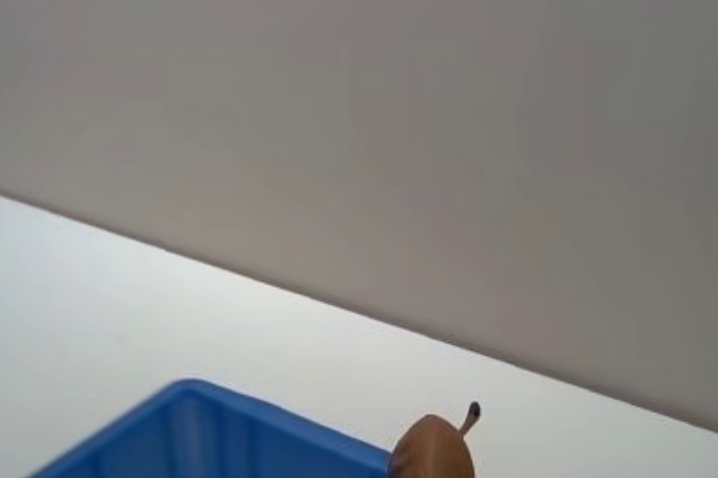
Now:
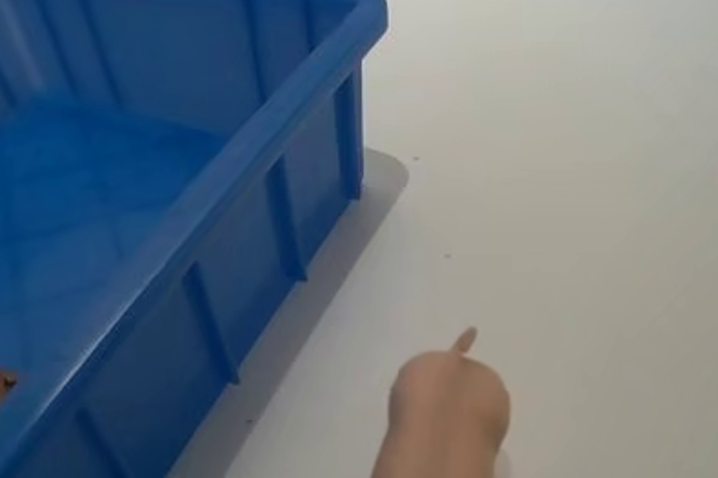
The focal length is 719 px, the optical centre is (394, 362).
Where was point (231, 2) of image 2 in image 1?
[361, 476]
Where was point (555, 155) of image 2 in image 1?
out of view
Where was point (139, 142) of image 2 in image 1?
out of view
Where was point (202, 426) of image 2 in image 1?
out of view
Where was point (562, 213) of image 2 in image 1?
out of view
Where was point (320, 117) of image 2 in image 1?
out of view
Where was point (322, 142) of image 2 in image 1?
out of view
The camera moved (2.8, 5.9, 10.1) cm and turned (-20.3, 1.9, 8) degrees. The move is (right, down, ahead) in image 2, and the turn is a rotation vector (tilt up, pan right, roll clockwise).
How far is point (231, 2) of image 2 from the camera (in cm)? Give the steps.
Same point in image 1: (361, 476)
Lens distortion: small
Corrected for the turn = (361, 476) rotated by (20.3, -1.9, -8) degrees = (335, 225)
Parallax in y = 225 − 2 = 223 px
Pixels from centre = 225 − 362 = -137 px
Depth = (focal length × move down − pixels from centre × move ahead) ÷ parallax = (719 × 5.9 − (-137) × 10.1) ÷ 223 = (4242.1 − (-1383.7)) ÷ 223 = 5625.8 ÷ 223 = 25.2 cm
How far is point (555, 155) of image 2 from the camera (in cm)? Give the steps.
Same point in image 1: out of view, so can't triangulate
Depth ≈ 29.4 cm
